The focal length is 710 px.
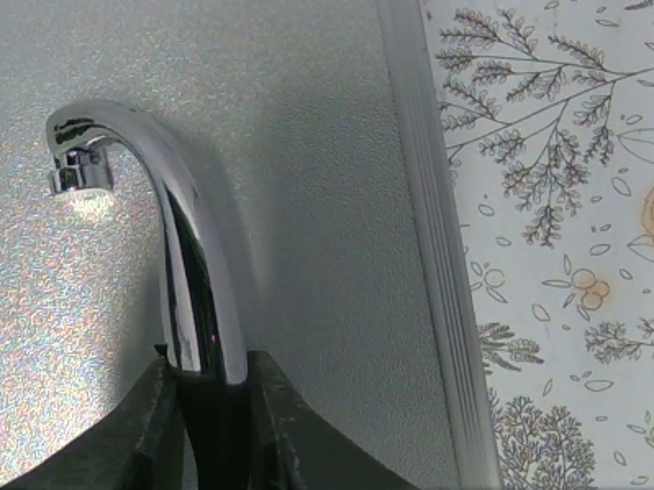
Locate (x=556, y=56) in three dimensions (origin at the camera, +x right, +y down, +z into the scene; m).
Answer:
(0.096, -0.080, 0.324)

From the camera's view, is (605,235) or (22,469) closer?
(22,469)

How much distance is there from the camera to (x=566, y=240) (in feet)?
1.051

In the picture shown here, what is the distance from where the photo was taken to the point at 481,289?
31.7 centimetres

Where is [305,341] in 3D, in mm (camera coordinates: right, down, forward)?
(-5, 20, 149)

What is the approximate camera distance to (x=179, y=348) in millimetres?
135

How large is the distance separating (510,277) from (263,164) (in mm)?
195

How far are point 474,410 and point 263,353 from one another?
0.049m

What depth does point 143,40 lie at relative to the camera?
146 mm

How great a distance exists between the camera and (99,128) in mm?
142

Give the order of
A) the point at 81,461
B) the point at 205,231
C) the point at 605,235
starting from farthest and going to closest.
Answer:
the point at 605,235
the point at 205,231
the point at 81,461

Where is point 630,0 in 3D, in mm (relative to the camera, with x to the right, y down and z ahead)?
(126, -103, 327)

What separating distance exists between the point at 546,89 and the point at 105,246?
0.771ft

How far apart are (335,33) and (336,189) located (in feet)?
0.105

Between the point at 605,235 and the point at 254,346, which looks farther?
the point at 605,235

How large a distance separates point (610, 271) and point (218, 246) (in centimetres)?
22.9

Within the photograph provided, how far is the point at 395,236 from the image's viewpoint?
0.151m

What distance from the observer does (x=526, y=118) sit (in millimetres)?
322

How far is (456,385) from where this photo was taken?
0.510 ft

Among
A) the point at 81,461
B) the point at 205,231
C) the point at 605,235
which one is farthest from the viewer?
the point at 605,235

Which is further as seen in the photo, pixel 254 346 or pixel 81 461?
pixel 254 346

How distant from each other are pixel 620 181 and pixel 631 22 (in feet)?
0.222

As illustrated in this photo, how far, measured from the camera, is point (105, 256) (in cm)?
14.5
